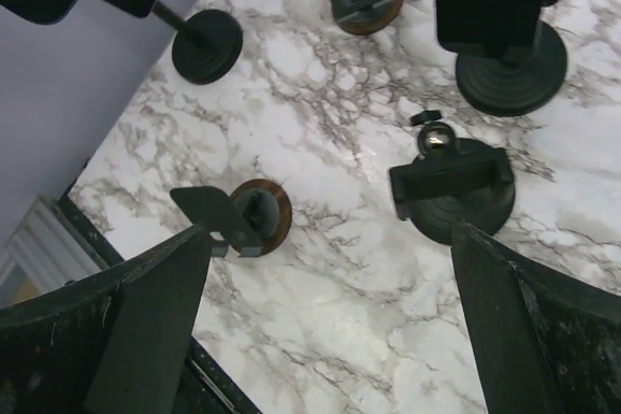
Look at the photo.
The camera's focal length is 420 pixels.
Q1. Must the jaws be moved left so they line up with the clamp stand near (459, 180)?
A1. no

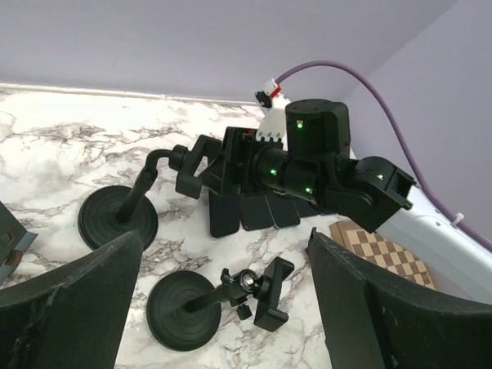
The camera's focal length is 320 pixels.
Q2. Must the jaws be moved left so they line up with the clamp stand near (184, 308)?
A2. yes

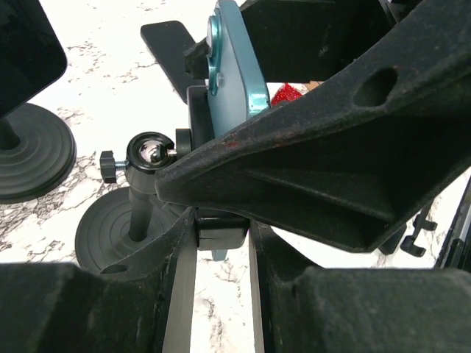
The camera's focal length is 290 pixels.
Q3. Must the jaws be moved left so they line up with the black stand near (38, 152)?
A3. yes

